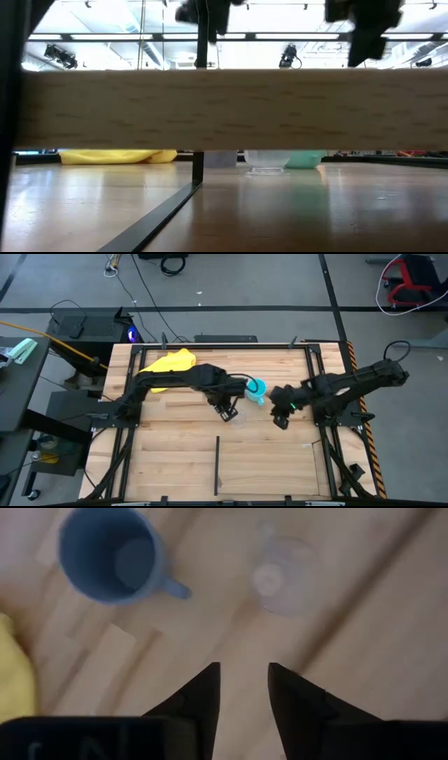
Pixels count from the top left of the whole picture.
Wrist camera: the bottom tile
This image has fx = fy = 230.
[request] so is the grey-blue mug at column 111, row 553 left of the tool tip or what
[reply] Yep
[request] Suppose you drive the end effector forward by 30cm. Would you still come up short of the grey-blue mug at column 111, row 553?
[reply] Nope
